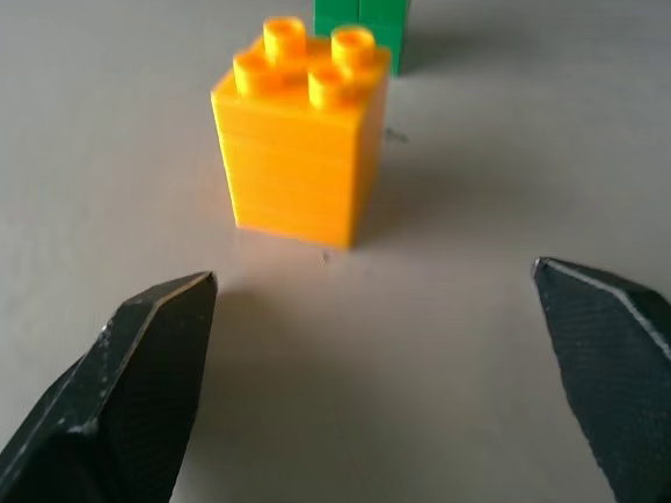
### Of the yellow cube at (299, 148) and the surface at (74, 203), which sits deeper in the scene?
the surface at (74, 203)

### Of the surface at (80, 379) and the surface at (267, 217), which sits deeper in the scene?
the surface at (267, 217)

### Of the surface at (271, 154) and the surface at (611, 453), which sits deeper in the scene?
the surface at (271, 154)

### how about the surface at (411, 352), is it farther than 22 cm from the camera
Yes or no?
no

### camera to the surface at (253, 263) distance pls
11.1 cm

